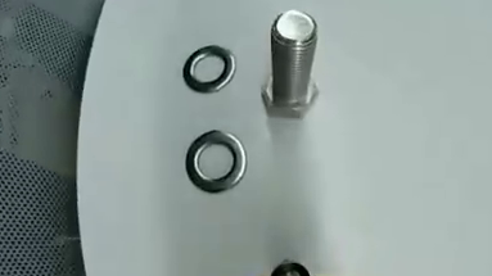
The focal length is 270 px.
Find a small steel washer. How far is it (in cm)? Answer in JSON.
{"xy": [216, 138], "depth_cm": 16.0}
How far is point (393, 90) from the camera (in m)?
0.17
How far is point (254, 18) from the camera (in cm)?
18.2
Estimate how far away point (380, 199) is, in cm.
15.4
